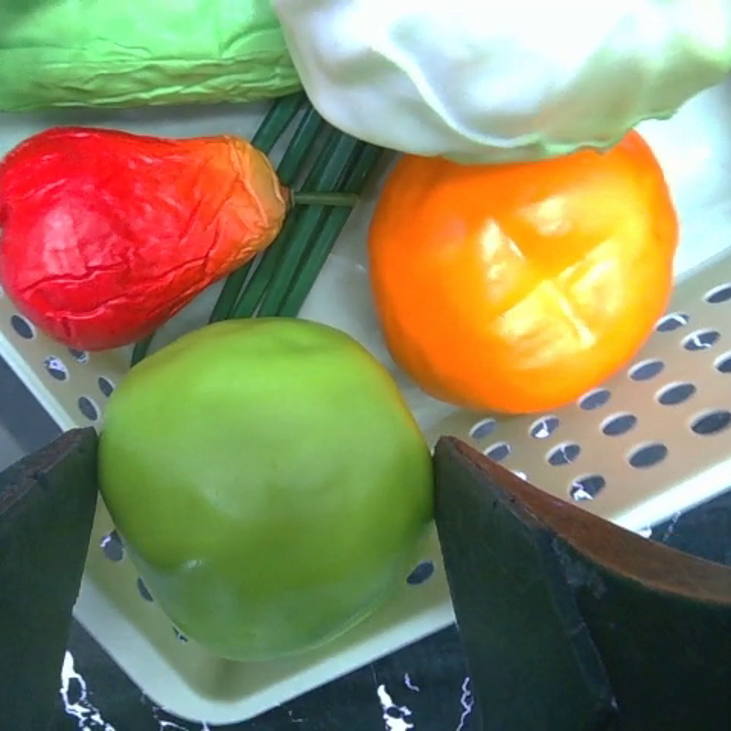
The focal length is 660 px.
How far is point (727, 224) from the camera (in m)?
0.19
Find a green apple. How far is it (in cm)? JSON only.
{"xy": [265, 488], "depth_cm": 11.9}
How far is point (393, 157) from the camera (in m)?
0.19
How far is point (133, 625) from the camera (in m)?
0.07
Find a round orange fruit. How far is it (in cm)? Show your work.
Pixel: (524, 274)
Opposite edges: (375, 295), (674, 263)
Apparent size = √((674 - 375)² + (295 - 263)²) = 301 px
Real size ≈ 7.0 cm
Depth = focal length × real size / apparent size = 660 × 7.0 / 301 = 15.3 cm
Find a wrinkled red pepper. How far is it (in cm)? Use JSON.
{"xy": [113, 229], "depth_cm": 15.8}
